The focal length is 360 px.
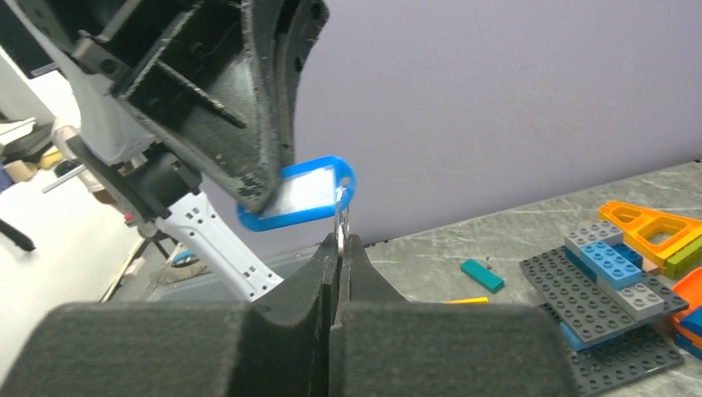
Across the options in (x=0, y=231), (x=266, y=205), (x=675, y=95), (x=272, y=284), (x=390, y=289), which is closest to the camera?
(x=390, y=289)

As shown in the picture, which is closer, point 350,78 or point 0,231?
point 350,78

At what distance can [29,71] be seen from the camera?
0.696 metres

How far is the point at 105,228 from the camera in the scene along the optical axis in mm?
2634

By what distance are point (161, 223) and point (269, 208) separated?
1.232ft

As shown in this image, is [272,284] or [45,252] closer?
[272,284]

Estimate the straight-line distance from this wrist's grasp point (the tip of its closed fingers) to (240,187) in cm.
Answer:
4.7

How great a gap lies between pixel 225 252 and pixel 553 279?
45.1cm

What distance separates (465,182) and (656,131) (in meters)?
0.354

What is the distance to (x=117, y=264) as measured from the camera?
263.3 centimetres

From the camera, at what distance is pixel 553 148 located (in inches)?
26.77

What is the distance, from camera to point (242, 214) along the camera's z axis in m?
0.132

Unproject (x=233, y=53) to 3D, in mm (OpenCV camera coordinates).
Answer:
(-53, -62, 154)

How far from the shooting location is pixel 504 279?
585 millimetres

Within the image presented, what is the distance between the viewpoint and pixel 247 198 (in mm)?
128

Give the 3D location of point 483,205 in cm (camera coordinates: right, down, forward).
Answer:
(26.2, 1.8, 75.0)

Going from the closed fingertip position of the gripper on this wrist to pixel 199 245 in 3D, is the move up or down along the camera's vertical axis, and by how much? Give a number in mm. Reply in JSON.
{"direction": "down", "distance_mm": 42}

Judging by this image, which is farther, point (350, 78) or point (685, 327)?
point (350, 78)

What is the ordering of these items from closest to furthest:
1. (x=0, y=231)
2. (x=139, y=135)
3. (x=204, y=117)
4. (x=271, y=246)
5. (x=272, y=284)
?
(x=204, y=117) < (x=139, y=135) < (x=272, y=284) < (x=271, y=246) < (x=0, y=231)

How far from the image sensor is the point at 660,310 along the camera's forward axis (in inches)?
16.09

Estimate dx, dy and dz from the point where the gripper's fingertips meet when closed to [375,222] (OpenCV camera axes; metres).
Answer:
(0.045, 0.038, 0.638)

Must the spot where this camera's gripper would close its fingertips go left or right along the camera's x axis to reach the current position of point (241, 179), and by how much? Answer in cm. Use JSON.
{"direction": "left", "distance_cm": 3.7}

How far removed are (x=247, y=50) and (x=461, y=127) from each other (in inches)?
22.76

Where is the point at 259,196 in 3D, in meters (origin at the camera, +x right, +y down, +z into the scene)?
(-0.035, 0.000, 0.127)

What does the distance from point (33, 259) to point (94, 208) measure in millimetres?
556

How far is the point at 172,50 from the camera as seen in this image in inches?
5.78

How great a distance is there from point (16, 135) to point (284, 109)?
3.114 metres
